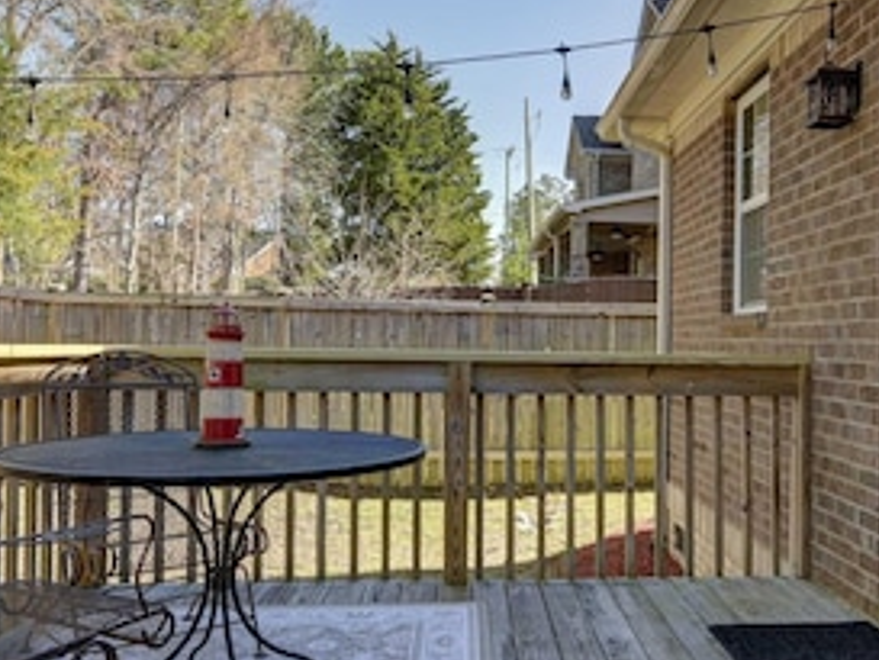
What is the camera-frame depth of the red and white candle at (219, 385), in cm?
244.9
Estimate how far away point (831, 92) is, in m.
3.576
